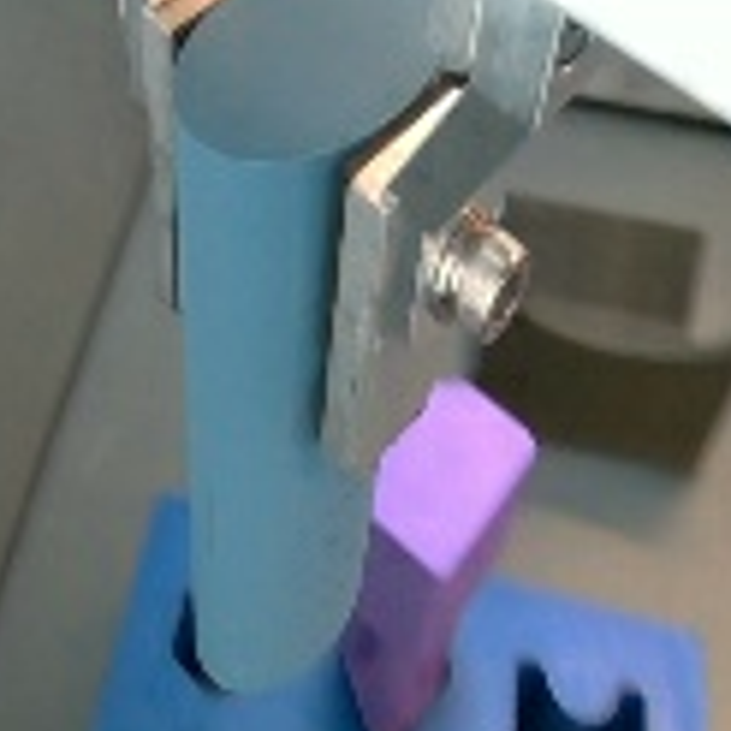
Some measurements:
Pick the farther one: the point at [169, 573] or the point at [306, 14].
The point at [169, 573]
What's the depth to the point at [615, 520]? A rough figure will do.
48 centimeters
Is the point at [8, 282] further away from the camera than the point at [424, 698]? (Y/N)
Y
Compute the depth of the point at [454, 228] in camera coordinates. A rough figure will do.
12 centimeters
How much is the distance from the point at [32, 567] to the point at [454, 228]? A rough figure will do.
36 centimeters
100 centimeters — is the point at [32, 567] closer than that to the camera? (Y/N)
Y
